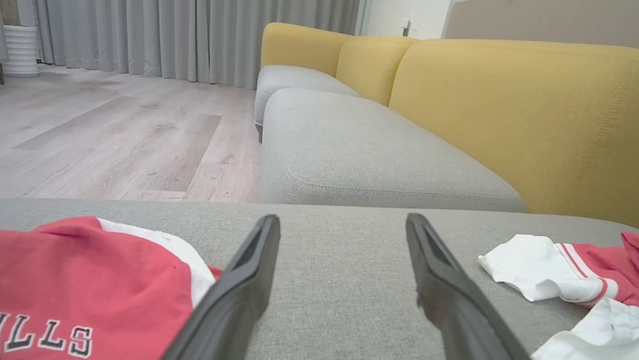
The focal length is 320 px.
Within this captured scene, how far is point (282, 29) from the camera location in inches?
104.43

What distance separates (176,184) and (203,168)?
0.608 feet

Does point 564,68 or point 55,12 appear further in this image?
point 55,12

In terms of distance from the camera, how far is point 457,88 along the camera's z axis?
1071mm

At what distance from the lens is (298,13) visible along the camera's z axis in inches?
130.54

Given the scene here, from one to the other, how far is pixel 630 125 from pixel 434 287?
783 millimetres

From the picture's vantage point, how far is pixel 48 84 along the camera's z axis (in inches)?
93.99

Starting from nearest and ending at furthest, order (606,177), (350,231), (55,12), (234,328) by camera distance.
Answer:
(234,328)
(350,231)
(606,177)
(55,12)

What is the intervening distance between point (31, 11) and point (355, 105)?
3363 mm

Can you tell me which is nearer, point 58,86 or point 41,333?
point 41,333

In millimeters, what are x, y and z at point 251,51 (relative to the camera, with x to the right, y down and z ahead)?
(-682, -1295, 3381)

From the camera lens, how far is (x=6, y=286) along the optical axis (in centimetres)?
15.0

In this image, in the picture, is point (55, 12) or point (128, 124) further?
point (55, 12)

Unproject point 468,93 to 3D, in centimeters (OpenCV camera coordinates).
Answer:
(47.3, -27.4, 100.8)

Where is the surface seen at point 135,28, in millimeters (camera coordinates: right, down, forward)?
(-1705, -1404, 3133)

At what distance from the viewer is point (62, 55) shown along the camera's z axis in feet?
10.191

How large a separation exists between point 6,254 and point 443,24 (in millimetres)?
2009

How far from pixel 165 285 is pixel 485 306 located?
166 mm

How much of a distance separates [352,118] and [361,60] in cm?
125.4

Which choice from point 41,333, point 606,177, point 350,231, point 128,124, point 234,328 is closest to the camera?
point 234,328

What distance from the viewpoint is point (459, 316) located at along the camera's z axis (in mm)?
69

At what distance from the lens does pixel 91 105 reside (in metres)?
2.048

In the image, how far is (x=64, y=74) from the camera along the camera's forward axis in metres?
2.763
